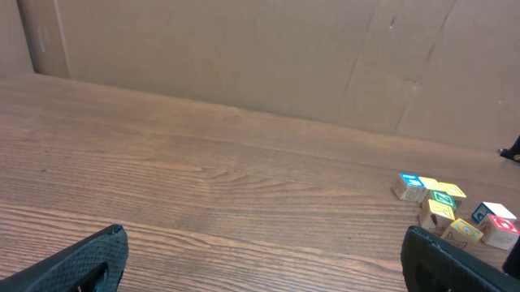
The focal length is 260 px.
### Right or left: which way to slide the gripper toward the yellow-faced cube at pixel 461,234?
Right

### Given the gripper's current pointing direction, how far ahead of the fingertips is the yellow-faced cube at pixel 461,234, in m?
0.170 m

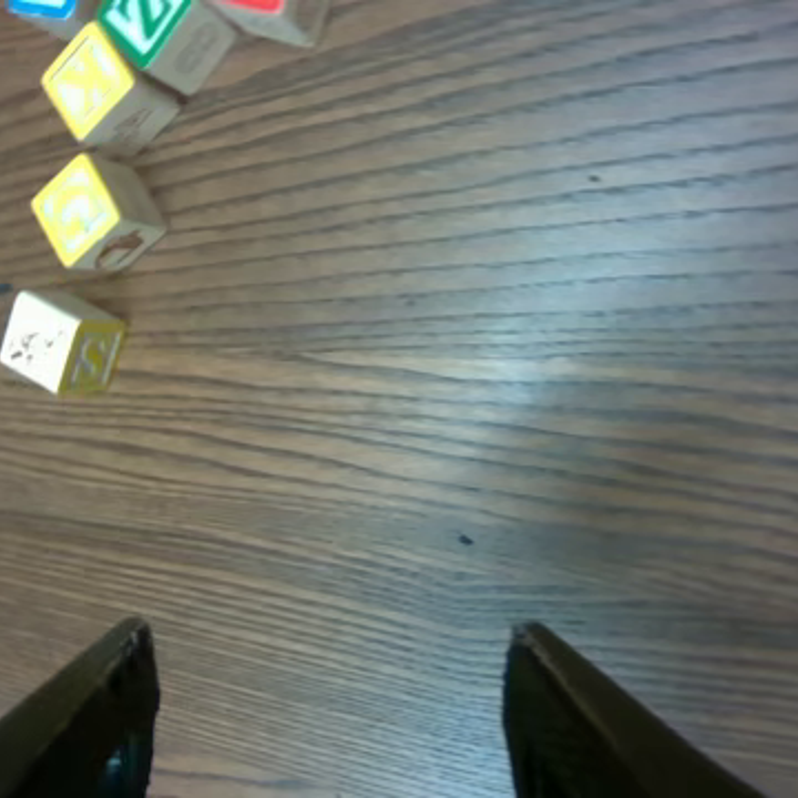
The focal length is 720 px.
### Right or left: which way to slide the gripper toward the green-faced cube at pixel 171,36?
Left

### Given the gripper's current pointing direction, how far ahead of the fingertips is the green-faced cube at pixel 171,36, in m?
0.191 m

